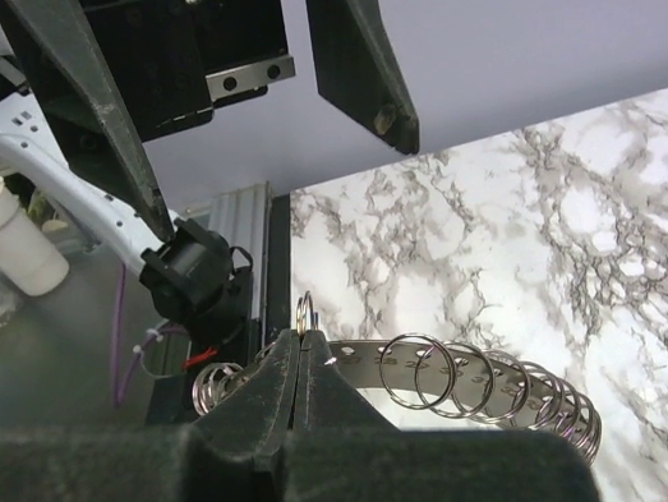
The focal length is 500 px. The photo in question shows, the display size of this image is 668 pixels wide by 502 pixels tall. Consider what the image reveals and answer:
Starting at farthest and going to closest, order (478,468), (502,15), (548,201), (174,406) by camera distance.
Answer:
(502,15), (548,201), (174,406), (478,468)

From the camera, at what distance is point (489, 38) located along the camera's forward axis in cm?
67.1

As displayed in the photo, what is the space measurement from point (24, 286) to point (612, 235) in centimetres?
78.6

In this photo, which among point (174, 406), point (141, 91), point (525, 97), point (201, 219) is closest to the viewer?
point (141, 91)

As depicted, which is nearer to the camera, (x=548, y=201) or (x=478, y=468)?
(x=478, y=468)

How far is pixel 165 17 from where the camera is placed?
184 millimetres

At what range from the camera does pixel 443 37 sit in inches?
26.16

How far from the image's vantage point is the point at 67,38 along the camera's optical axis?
5.58 inches

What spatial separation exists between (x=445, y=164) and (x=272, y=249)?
0.27m

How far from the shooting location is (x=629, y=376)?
1.389 feet

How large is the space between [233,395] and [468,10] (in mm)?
670

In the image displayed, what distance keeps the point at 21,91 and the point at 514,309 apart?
1.690ft

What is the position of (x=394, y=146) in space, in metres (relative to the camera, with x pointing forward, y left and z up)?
(0.171, -0.020, 0.035)

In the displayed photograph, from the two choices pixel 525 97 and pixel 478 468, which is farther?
pixel 525 97

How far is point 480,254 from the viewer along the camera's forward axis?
0.57 m

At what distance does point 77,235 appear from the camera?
815 millimetres

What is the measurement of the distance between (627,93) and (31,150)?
0.76m

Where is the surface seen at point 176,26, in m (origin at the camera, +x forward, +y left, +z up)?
(0.187, 0.058, 0.083)

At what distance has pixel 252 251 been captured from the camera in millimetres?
689

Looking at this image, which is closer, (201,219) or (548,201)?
(548,201)

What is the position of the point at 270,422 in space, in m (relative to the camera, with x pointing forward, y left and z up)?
(0.080, 0.010, -0.028)

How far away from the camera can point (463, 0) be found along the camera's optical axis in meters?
0.64

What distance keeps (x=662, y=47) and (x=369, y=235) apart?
477 mm
